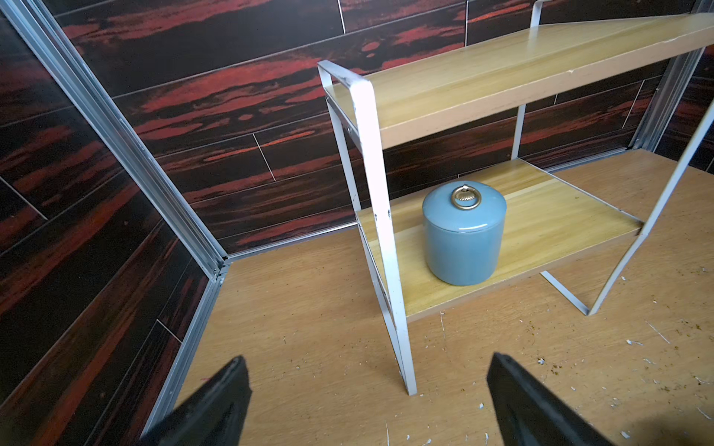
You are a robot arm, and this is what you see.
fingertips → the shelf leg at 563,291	44cm
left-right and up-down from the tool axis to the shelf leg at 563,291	right by 32cm / down by 18cm
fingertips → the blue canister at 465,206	16cm
